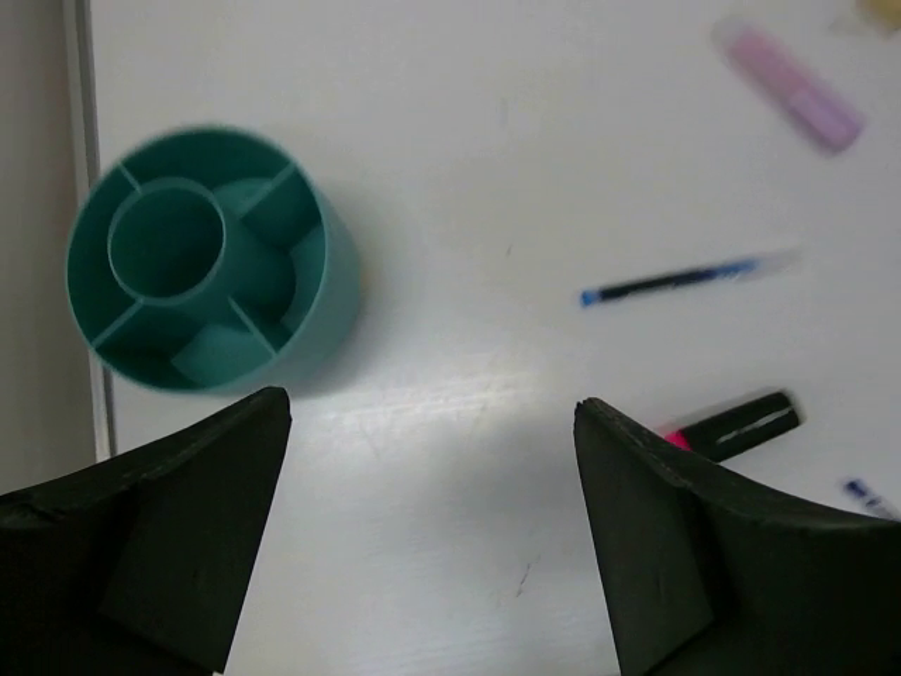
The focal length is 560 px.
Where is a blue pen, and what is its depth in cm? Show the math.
Position in the image: (758, 264)
Opposite edges: (580, 299), (794, 258)
Size in pixels = sqrt((794 - 580)^2 + (299 - 258)^2) = 218 px
Actual size ≈ 14.0 cm
Distance = focal length * actual size / size in pixels = 560 * 14.0 / 218 = 36.0 cm
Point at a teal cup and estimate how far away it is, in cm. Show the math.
Position in the image: (240, 228)
Opposite edges: (66, 259), (358, 259)
Size in pixels = 358 - 66 = 292 px
Actual size ≈ 15.9 cm
Distance = focal length * actual size / size in pixels = 560 * 15.9 / 292 = 30.5 cm
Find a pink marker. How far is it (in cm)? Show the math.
Position in the image: (821, 111)
Opposite edges: (719, 24), (853, 140)
Size in pixels = sqrt((853 - 719)^2 + (140 - 24)^2) = 177 px
Actual size ≈ 12.1 cm
Distance = focal length * actual size / size in pixels = 560 * 12.1 / 177 = 38.3 cm
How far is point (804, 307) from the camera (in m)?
0.349
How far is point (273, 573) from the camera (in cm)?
35.8
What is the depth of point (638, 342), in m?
0.357
